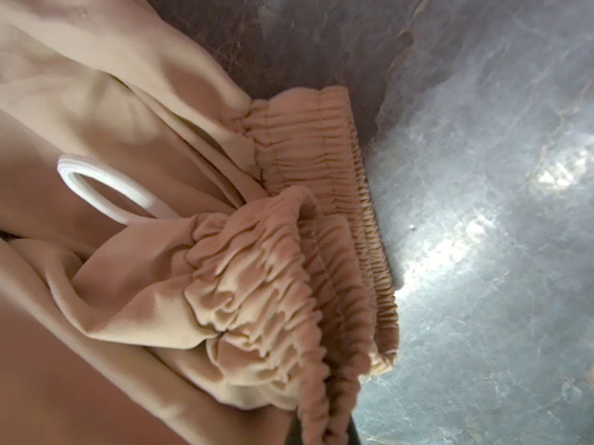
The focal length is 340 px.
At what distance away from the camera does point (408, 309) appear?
16.3cm

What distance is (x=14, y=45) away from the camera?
0.467ft

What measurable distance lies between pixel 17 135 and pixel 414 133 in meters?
0.174

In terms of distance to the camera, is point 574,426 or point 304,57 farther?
point 574,426

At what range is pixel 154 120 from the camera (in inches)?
5.44

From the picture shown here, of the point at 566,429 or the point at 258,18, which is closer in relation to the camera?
the point at 258,18

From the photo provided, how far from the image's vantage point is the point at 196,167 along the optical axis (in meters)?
0.139

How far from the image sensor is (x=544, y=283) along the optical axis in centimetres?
13.6

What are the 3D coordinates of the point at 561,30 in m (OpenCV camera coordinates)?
(0.081, -0.055, 0.102)

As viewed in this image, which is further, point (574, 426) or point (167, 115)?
point (574, 426)

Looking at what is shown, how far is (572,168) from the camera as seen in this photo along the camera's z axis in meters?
0.116

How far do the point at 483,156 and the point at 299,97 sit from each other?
0.233 feet

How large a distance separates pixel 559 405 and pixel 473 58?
0.157m

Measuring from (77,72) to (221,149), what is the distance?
62 millimetres

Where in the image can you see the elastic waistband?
(308,271)

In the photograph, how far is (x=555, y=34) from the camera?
103mm

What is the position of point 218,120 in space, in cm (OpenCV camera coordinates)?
(-2.8, -3.5, 12.8)

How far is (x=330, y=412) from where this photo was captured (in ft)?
0.251
